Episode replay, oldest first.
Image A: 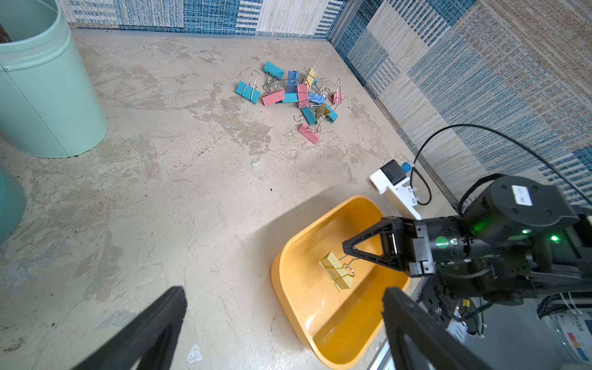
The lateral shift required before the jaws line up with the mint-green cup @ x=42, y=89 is 24 cm to the left.
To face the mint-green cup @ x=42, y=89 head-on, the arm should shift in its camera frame up.
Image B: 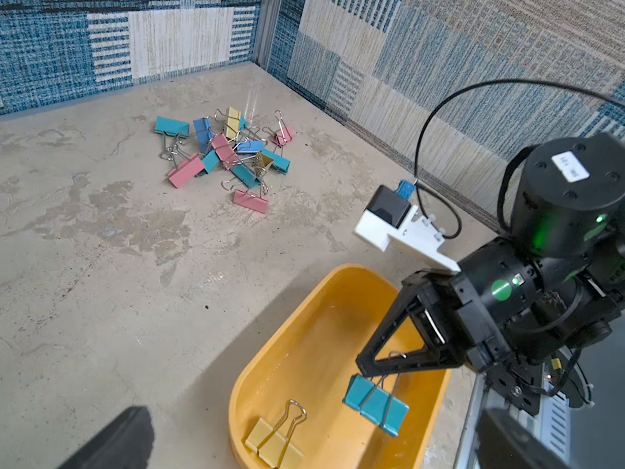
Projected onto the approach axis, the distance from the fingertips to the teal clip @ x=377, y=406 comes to 13 cm.
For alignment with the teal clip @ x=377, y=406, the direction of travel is right.
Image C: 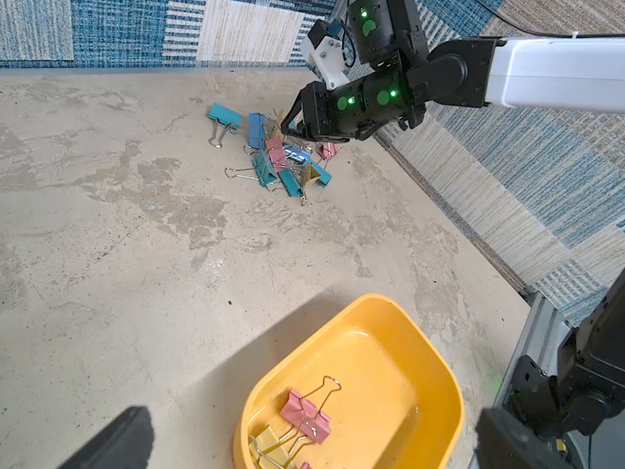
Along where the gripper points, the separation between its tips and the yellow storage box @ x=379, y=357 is 26 cm.
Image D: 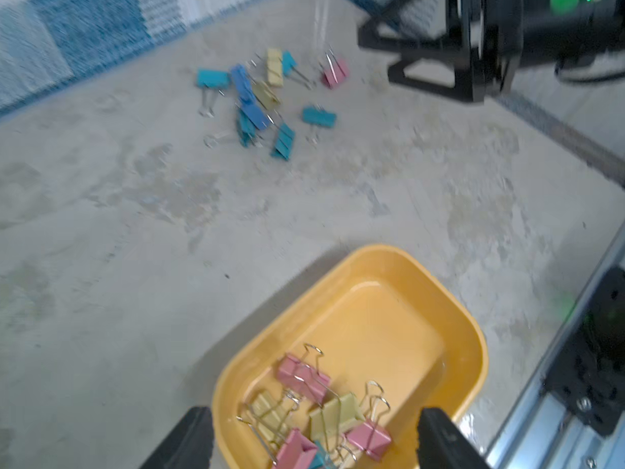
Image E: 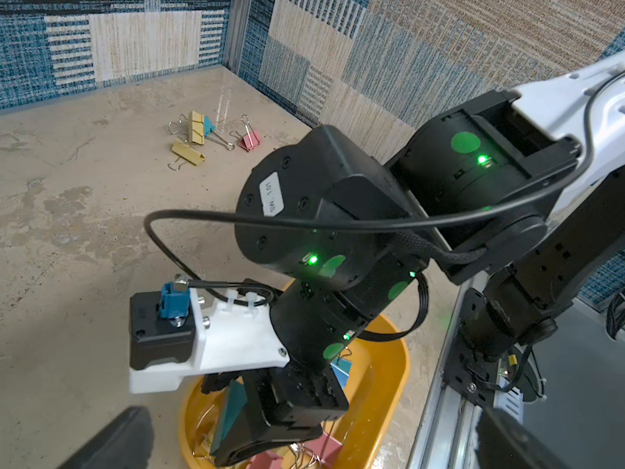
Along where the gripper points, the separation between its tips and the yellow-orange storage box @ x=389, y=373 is 22 cm.
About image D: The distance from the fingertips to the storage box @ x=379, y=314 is 30 cm.
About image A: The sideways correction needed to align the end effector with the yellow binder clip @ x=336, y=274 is 8 cm to the right.
